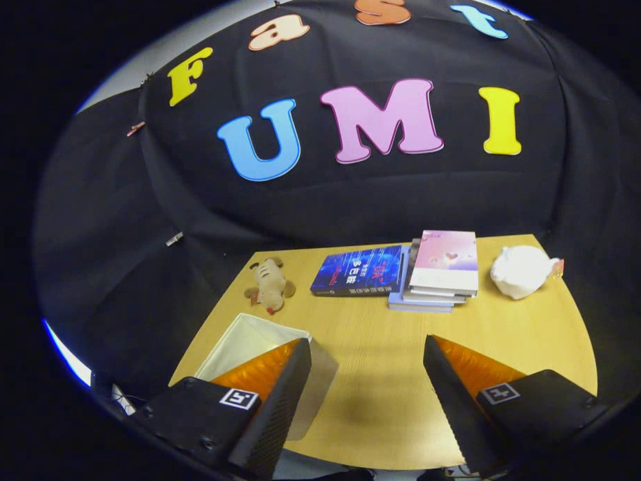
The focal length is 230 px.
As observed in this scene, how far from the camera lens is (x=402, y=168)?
0.711 m

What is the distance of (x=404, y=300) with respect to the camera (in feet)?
1.699

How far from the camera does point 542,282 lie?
338 mm

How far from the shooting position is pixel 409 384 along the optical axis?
13.55 inches

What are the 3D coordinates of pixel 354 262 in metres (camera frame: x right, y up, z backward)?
(0.102, -0.078, -0.698)

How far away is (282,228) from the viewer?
3.283 feet

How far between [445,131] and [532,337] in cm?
73.1

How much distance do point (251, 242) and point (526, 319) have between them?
1.158 m

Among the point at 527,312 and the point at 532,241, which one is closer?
the point at 527,312

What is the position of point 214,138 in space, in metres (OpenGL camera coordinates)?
(-0.474, 0.493, -0.813)

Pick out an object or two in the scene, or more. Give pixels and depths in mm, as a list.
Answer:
- pink cover (440, 270): 489 mm
- wooden table (375, 403): 331 mm
- white fabric storage box (250, 337): 493 mm
- blue book (359, 270): 647 mm
- white plush toy (521, 270): 371 mm
- small beige plush toy (270, 284): 737 mm

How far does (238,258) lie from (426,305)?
3.256 feet

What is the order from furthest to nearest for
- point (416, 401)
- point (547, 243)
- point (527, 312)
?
point (547, 243) > point (527, 312) > point (416, 401)

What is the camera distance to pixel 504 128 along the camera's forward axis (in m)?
0.502

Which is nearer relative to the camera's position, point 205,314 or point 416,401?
point 416,401

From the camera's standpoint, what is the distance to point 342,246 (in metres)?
0.961

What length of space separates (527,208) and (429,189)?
0.444 m

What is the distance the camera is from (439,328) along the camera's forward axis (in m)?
0.444
